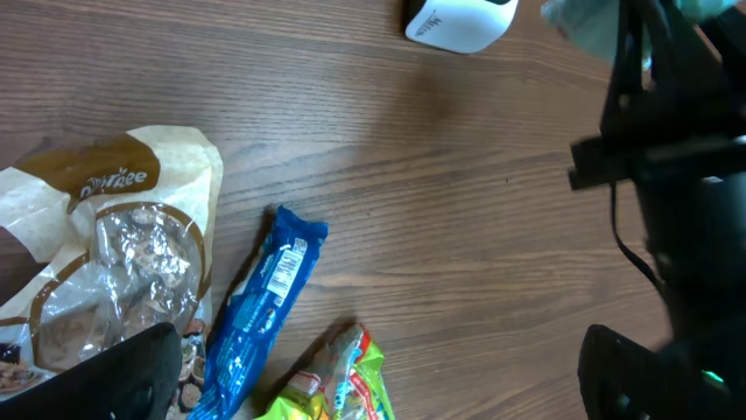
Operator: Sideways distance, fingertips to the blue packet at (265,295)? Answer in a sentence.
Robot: The side-to-side move that centers the gripper on the blue packet at (265,295) is 85mm left.
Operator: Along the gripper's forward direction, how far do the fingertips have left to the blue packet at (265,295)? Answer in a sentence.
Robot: The approach-axis offset between the TCP and the blue packet at (265,295) is 164mm.
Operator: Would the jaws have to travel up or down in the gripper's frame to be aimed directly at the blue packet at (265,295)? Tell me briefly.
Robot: Move down.
